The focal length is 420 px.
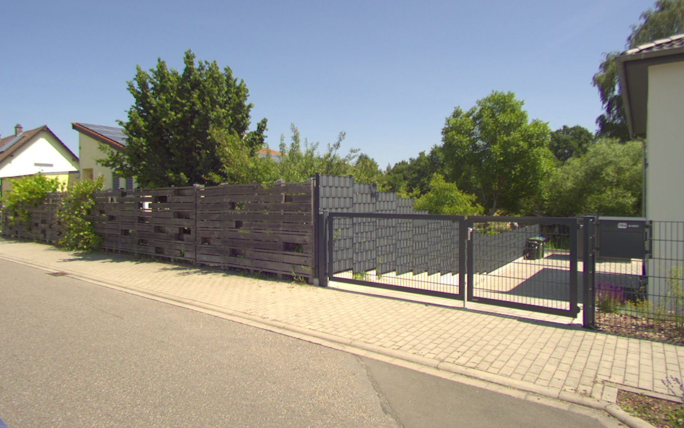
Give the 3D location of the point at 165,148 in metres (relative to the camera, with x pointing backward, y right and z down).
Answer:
(-11.16, -4.85, -1.75)

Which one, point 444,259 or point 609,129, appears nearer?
point 444,259

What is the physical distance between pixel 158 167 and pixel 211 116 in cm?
283

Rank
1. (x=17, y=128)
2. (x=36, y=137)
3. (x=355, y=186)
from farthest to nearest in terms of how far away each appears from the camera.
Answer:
(x=17, y=128), (x=36, y=137), (x=355, y=186)

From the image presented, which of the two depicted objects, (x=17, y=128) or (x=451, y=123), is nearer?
(x=451, y=123)

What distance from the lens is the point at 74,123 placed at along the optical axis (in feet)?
73.1

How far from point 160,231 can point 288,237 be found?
4.63 m

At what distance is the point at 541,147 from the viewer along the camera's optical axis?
110 feet

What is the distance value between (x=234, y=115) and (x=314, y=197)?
4.07 meters

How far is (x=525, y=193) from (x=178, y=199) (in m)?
31.8

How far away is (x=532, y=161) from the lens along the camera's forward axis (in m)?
32.5

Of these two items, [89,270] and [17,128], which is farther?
[17,128]

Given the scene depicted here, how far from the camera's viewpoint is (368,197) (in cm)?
913

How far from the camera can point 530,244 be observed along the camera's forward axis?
22.6 meters

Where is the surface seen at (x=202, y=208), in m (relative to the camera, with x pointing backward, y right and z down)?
(-9.47, -3.21, -0.13)

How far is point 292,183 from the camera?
8.93m

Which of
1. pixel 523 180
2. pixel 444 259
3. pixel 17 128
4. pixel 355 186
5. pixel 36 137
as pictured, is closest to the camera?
pixel 355 186

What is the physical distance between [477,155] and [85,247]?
96.3 ft

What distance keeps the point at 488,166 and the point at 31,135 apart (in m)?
39.9

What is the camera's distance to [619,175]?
29.2 m

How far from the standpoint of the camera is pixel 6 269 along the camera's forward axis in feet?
31.4

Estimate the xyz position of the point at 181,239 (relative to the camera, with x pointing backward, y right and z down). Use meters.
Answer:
(-10.19, -4.00, 0.61)

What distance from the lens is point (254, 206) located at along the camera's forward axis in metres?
8.46
